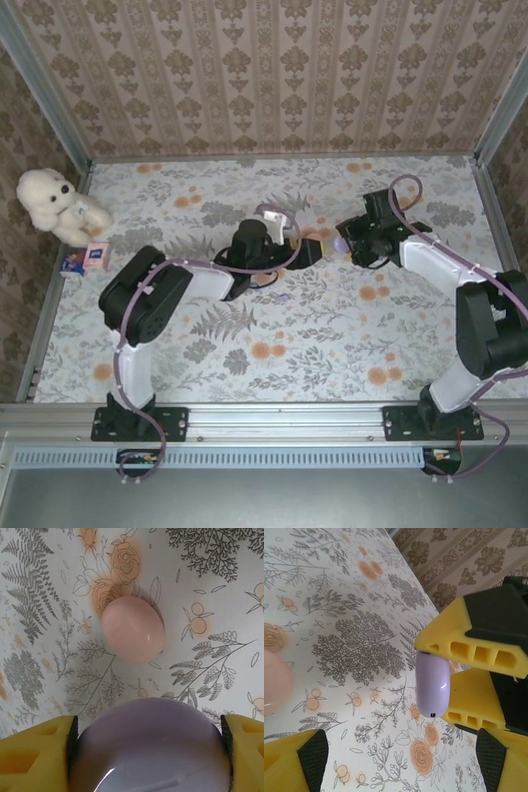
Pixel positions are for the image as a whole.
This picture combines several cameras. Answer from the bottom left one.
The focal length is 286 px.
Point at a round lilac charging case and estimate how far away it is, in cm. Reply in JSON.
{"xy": [151, 749], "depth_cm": 7.4}
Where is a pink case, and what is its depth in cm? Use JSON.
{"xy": [133, 628], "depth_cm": 18.6}
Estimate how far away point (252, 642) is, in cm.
15.9
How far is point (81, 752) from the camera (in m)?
0.079
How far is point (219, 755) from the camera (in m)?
0.079
